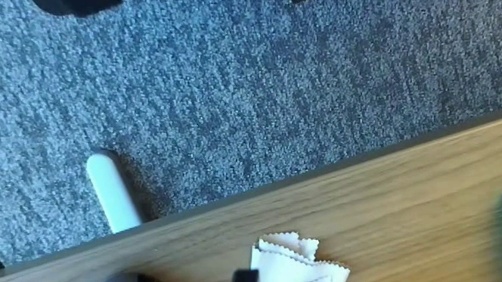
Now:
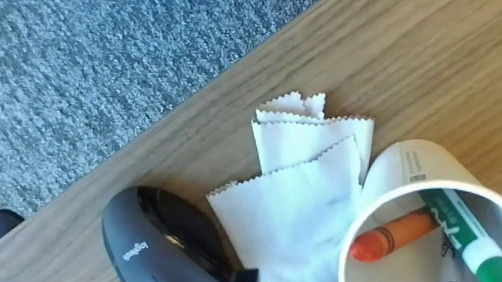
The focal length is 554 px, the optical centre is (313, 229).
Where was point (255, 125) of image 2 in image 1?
[256, 251]
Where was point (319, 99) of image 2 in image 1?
[313, 244]
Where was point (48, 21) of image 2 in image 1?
[10, 16]
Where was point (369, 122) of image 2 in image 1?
[346, 271]
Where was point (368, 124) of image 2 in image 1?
[346, 272]
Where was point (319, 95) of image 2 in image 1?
[313, 240]
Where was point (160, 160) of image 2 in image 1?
[162, 255]
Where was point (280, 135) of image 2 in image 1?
[274, 263]
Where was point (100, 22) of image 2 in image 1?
[65, 33]
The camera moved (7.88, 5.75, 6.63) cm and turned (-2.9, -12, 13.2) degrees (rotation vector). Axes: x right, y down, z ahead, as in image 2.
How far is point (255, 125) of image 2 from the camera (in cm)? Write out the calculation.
Same point in image 1: (256, 251)
Lens distortion: small
Corrected for the turn = (256, 251) rotated by (2.9, 12, -13.2) degrees = (375, 222)
Disparity in x = 375 - 255 = 120 px
Pixels from centre = 375 - 313 = 62 px
Depth = (focal length * move right - pixels from centre * move ahead) / disparity = (554 * 7.88 - 62 * 6.63) / 120 = (4365.52 - 411.06) / 120 = 3954.46 / 120 = 33.0 cm
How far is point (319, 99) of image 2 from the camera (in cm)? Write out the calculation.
Same point in image 1: (313, 244)
Lens distortion: small
Corrected for the turn = (313, 244) rotated by (2.9, 12, -13.2) degrees = (430, 202)
Disparity in x = 430 - 319 = 111 px
Pixels from centre = 430 - 313 = 117 px
Depth = (focal length * move right - pixels from centre * move ahead) / disparity = (554 * 7.88 - 117 * 6.63) / 111 = (4365.52 - 775.71) / 111 = 3589.81 / 111 = 32.3 cm
